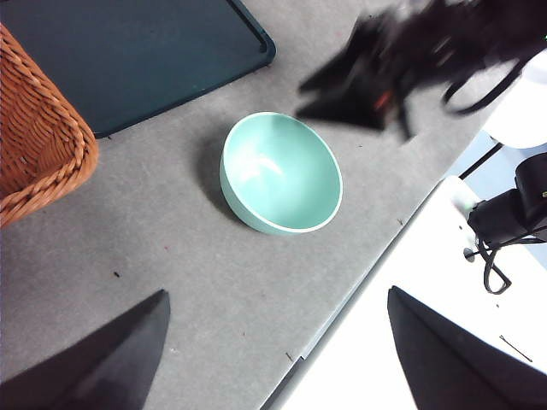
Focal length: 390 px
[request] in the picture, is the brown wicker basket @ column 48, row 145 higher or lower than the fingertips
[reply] The brown wicker basket @ column 48, row 145 is higher in the picture.
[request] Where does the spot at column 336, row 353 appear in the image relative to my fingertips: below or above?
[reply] The spot at column 336, row 353 appears below the fingertips in the image.
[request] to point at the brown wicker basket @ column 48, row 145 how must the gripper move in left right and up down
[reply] You'd go 165 mm to the left and 14 mm up.
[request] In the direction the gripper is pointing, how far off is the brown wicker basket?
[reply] 169 mm ahead.
